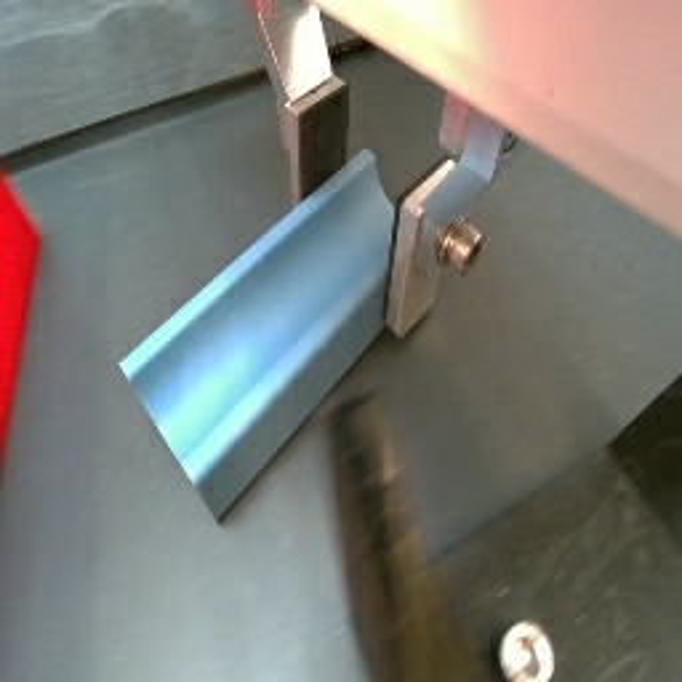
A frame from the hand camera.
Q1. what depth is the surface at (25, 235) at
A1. 172 millimeters.

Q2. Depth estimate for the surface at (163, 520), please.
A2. 118 millimeters.

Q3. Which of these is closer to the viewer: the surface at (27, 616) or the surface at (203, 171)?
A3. The surface at (27, 616).

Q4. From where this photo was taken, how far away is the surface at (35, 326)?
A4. 158 millimeters.

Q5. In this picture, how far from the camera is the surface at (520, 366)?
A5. 134 millimeters.

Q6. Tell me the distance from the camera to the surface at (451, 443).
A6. 123 millimeters.

